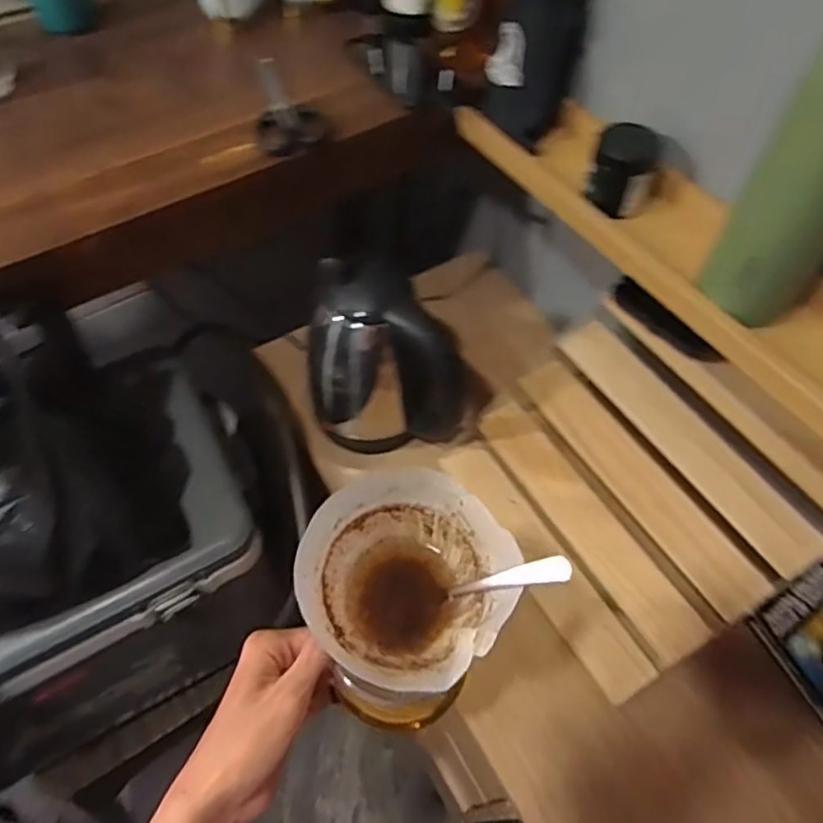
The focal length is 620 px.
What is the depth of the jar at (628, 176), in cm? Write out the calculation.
Endpoints: (640, 124), (611, 218)
Real size ≈ 9.3 cm
Size in the image = sqrt((640 - 611)^2 + (218 - 124)^2) = 98 px
Depth = focal length * real size / size in the image = 620 * 9.3 / 98 = 58.8 cm
